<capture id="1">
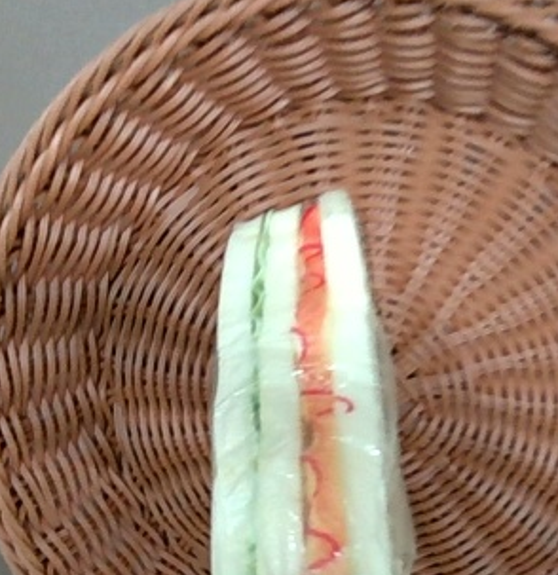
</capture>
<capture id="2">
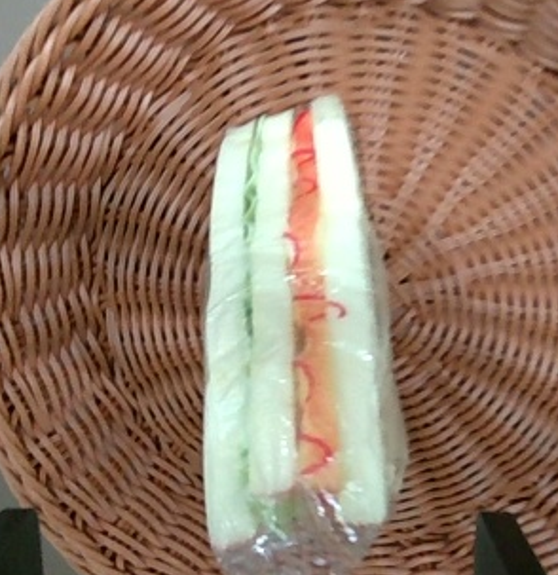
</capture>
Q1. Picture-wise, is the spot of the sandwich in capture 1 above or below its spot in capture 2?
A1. below

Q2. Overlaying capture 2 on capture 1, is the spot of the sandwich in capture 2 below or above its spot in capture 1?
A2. above

